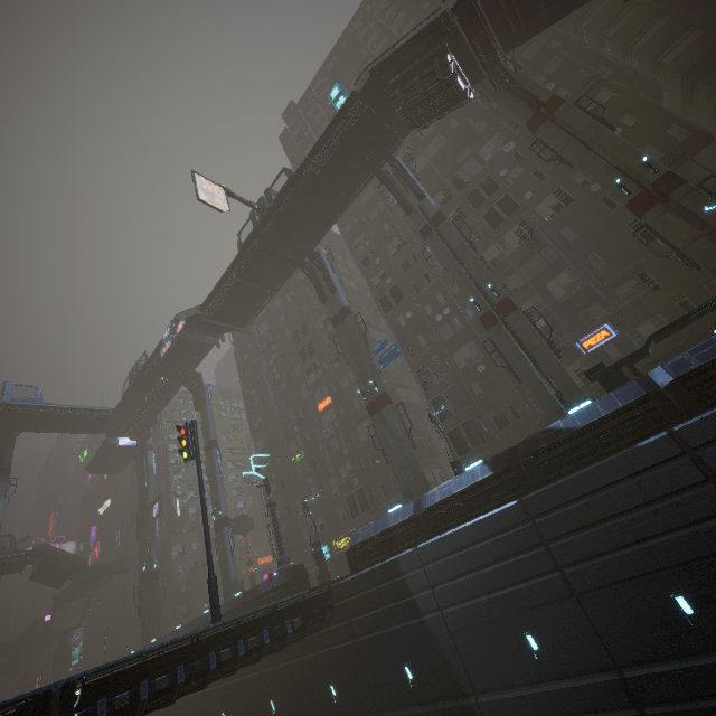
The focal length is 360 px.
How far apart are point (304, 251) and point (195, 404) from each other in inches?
1026

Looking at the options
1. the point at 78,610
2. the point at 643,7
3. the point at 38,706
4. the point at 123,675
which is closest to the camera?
the point at 38,706

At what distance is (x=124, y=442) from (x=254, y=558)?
33829mm

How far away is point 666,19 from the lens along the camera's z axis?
89.0 ft

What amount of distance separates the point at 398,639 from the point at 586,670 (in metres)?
8.26

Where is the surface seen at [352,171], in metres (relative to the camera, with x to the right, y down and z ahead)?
(-0.41, -15.15, 29.11)

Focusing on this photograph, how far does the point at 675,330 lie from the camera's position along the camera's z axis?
643 inches

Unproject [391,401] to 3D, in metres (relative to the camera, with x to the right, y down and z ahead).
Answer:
(2.43, 3.17, 26.38)

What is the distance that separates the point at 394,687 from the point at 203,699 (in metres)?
19.5

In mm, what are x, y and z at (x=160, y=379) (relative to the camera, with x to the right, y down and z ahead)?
(-25010, 2763, 45344)

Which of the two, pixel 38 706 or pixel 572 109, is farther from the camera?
pixel 572 109

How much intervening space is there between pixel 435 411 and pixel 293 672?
1966 centimetres

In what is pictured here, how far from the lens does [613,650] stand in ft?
41.0

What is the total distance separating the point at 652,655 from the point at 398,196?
29130 mm

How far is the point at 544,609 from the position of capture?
14.1 metres

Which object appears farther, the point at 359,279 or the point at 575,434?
the point at 359,279

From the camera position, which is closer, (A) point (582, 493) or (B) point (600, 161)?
(A) point (582, 493)

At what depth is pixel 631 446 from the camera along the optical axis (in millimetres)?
13352

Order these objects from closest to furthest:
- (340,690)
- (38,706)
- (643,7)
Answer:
(38,706)
(340,690)
(643,7)

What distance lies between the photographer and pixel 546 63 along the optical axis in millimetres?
28688

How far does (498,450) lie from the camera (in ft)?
88.7

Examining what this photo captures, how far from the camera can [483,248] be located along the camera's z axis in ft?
102

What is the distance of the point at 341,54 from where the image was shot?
52031 millimetres
